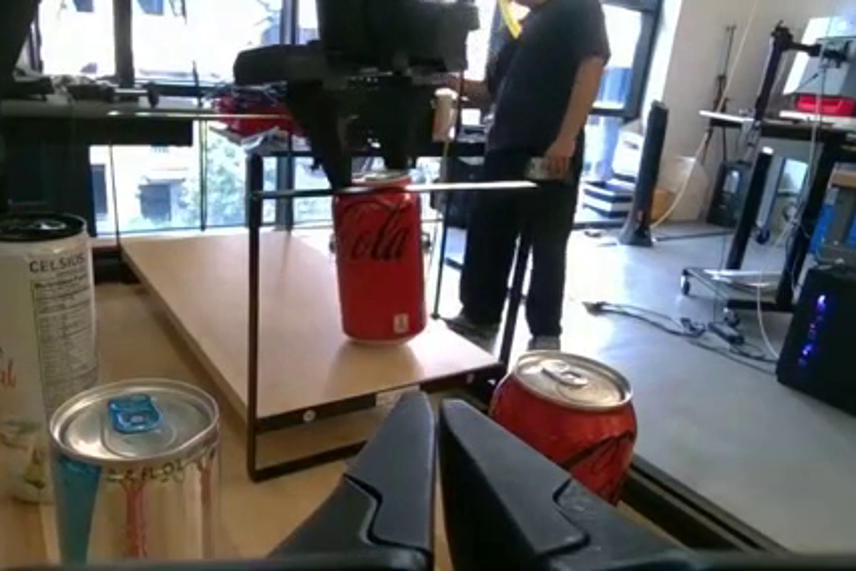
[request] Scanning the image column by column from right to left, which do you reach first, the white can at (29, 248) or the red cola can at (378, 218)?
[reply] the red cola can
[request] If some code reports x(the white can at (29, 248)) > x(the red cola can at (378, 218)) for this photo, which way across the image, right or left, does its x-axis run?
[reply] left
